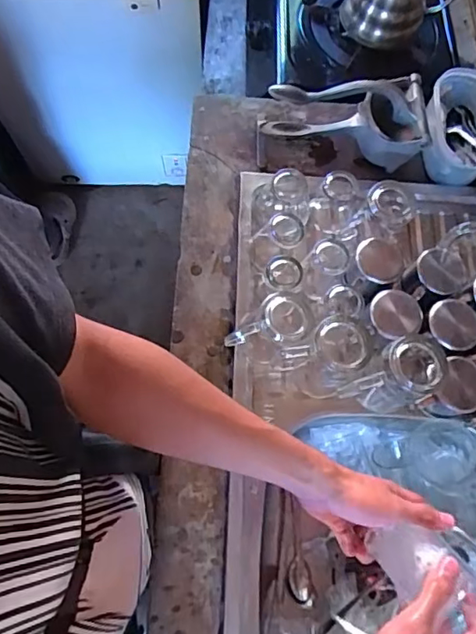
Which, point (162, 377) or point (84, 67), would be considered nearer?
point (162, 377)

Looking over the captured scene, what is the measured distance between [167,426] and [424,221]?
52.7cm

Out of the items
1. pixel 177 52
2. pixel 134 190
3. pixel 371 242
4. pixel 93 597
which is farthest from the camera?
pixel 134 190

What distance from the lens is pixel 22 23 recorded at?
1032 millimetres

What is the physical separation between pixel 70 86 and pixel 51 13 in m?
0.26

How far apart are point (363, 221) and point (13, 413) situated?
51.0 centimetres

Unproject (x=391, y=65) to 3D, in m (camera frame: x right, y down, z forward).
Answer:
(0.272, -0.446, 0.895)

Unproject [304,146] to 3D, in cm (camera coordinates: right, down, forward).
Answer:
(10.7, -27.3, 82.3)

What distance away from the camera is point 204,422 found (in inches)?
18.89

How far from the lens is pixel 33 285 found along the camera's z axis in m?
0.35

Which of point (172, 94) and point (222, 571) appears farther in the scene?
point (172, 94)

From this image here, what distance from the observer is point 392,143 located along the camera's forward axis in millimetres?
736

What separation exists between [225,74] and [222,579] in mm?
824

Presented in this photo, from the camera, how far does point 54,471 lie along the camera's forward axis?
40.8 centimetres

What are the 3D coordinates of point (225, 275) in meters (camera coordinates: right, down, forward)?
(-0.017, -0.060, 0.738)

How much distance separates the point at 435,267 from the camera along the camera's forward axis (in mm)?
705

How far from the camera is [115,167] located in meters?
1.60

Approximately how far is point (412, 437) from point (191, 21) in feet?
2.97

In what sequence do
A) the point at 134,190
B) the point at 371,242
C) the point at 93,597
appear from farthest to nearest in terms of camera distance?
the point at 134,190 → the point at 371,242 → the point at 93,597

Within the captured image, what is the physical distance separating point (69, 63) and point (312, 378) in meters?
0.97

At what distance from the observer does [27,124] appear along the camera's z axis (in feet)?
4.54

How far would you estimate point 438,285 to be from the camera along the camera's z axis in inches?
27.85

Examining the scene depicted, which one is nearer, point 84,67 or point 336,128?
point 336,128
